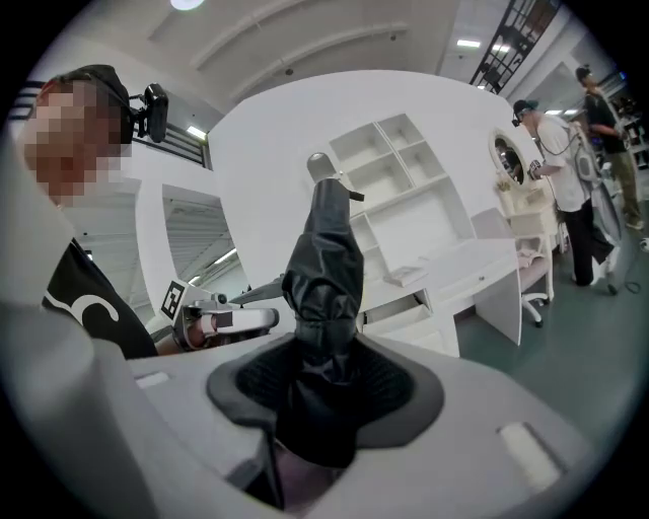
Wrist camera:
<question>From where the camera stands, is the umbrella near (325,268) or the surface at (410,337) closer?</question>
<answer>The umbrella near (325,268).</answer>
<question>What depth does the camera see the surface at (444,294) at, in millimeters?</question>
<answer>645 mm.</answer>
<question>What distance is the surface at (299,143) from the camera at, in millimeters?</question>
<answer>1395 mm.</answer>
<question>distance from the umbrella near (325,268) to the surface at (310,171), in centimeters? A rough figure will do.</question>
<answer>125 cm.</answer>
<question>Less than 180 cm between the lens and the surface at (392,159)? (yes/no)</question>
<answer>Yes.</answer>
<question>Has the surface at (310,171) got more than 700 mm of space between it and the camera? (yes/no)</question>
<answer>Yes.</answer>
